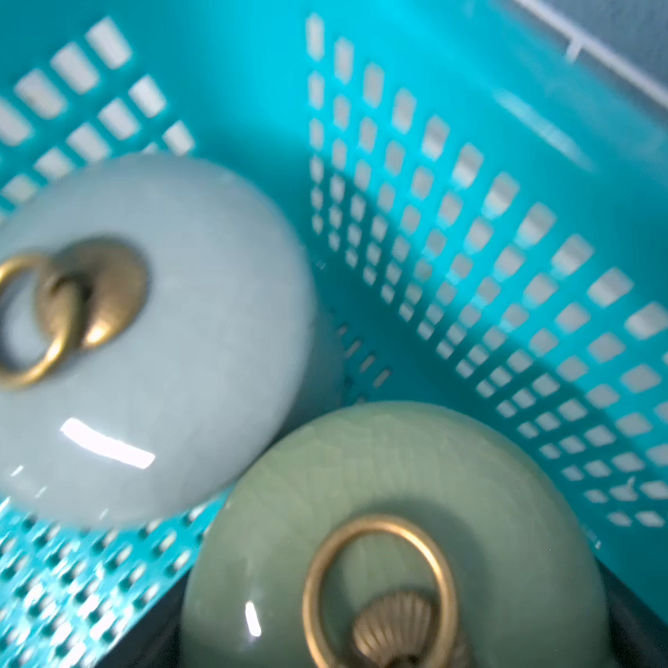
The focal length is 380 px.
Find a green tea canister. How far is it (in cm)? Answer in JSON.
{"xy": [392, 492], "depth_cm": 6.6}
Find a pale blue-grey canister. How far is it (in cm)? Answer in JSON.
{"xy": [120, 347], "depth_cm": 7.2}
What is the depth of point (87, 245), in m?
0.07
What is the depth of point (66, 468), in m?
0.07
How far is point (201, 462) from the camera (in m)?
0.07
